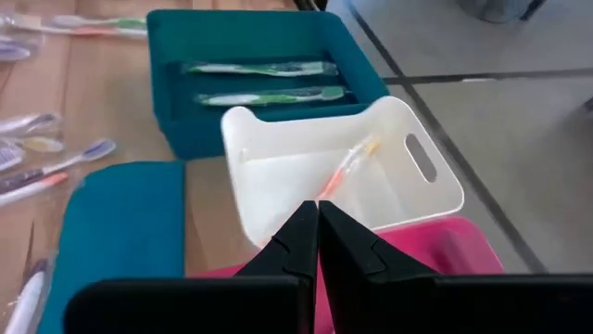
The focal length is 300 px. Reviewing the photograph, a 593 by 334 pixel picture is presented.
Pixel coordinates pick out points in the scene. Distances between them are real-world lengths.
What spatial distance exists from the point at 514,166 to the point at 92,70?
2030 mm

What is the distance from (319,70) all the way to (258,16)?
0.11m

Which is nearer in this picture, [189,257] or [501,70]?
[189,257]

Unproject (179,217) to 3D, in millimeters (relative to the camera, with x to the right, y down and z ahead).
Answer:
(-108, 49, 284)

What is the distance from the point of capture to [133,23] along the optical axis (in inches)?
17.32

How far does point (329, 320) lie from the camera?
0.26m

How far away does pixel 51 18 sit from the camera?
41.0cm

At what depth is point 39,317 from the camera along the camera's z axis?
0.22 meters

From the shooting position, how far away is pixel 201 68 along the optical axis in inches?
15.60

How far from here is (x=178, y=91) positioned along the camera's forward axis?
1.237ft

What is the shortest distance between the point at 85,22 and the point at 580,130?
2776 millimetres

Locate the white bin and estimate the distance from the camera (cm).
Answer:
[422,200], 30.6 cm

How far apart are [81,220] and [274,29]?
0.33m

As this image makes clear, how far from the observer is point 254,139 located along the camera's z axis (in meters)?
0.31

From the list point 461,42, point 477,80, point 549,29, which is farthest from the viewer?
point 549,29

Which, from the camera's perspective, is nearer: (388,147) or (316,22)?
(388,147)

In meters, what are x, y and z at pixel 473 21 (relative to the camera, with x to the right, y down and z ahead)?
(1.650, -1.321, 2.751)

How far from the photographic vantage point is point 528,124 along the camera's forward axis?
1.98 meters
